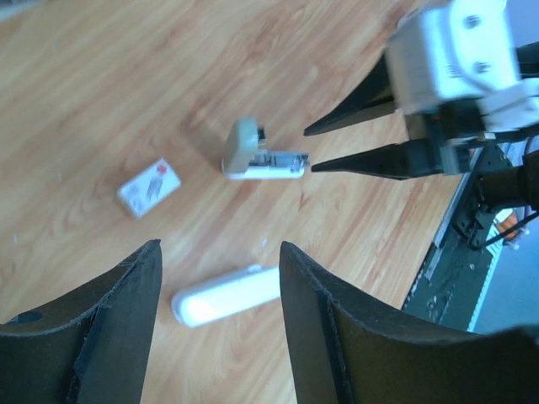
In the real world, how long is the small white box at (x=150, y=187)? Tell me briefly.
Roughly 2.2 inches.
Width of the small white box at (x=150, y=187) greater than 0.5 inches?
Yep.
Find the distance between the small white box at (x=150, y=187) and the camera. Tell me briefly.
13.5 inches, roughly.
